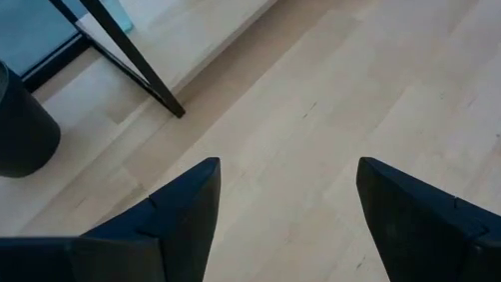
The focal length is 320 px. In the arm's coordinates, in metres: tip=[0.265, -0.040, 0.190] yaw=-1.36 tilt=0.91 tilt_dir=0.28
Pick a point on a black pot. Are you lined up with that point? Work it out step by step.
Black pot: at (8, 147)
Spot straight below the gripper: (292, 264)
Error right in the picture ≈ -0.281 m
Error up in the picture ≈ 0.106 m
Picture right, in the arm's axes = (cos(yaw), sin(yaw)) = (cos(-1.36), sin(-1.36)) = (0.209, -0.978)
Picture up, in the arm's axes = (-sin(yaw), cos(yaw)) = (0.978, 0.209)
Move = error right × picture right + error up × picture up = -0.281 × (0.209, -0.978) + 0.106 × (0.978, 0.209) = (0.045, 0.297) m
New position = tip + move = (0.265, -0.040) + (0.045, 0.297) = (0.310, 0.257) m
Length of the move = √(0.045² + 0.297²) = 0.300 m
Lined up (within 0.02 m)? 0.300 ≥ 0.02, so no
